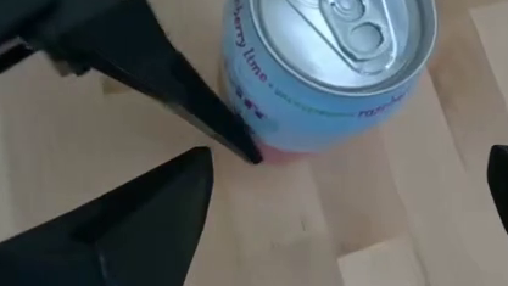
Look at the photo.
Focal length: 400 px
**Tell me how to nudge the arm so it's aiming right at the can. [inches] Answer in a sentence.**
The planar move that aligns the end effector with the can is 0.2 inches left and 1.2 inches up.

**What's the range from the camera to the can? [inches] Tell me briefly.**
The can sits 4.5 inches from the camera.

